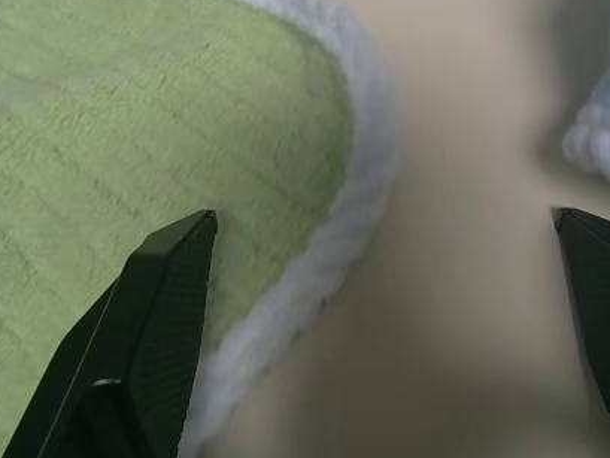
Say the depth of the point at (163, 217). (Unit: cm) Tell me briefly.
About 14.6 centimeters.
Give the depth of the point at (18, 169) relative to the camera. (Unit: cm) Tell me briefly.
Close to 16.2 centimeters.
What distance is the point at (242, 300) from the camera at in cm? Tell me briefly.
Approximately 13.3 centimeters.
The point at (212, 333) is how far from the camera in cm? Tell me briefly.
The point at (212, 333) sits about 13.2 centimeters away.
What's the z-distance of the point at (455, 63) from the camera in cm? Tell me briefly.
The point at (455, 63) sits about 14.1 centimeters away.
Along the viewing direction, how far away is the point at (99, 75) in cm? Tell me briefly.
It's roughly 16.6 centimeters from the lens.
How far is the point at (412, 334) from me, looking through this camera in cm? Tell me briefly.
Around 12.3 centimeters.
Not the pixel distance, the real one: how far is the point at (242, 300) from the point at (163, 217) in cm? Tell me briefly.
I get 3.1 centimeters.
